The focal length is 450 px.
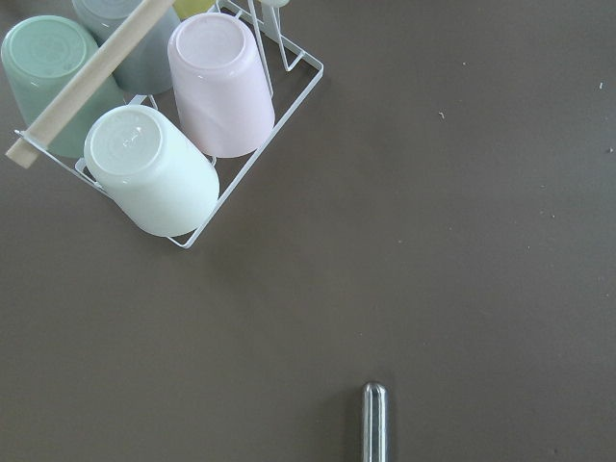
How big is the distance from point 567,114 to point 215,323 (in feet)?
1.35

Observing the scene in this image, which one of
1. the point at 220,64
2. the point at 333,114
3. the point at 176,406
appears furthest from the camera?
the point at 333,114

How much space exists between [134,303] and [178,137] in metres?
0.20

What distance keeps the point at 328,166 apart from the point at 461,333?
0.668 ft

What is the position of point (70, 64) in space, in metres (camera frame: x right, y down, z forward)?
(-0.151, -0.107, 0.283)

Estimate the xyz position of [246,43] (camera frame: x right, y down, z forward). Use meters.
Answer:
(-0.040, -0.123, 0.289)

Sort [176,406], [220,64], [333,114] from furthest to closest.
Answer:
1. [333,114]
2. [176,406]
3. [220,64]

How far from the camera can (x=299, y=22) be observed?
46.9 cm

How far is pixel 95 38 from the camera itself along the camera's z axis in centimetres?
29.9

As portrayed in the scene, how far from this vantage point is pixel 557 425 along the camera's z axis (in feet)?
1.34

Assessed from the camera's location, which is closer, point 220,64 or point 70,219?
point 220,64

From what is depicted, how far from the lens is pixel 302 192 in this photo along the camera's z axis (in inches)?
17.27

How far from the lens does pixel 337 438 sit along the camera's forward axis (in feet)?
1.32

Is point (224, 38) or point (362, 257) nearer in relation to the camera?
point (224, 38)

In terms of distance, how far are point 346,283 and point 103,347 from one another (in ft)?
0.76

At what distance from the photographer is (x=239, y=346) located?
412 millimetres

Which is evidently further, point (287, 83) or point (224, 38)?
point (287, 83)

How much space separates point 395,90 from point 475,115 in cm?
8.6

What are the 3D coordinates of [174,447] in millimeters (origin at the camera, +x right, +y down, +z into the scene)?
(-118, 189, 396)

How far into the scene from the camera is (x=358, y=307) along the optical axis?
42.2 centimetres

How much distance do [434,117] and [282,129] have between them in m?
0.15

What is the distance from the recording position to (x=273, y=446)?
399mm

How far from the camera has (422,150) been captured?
1.476 feet
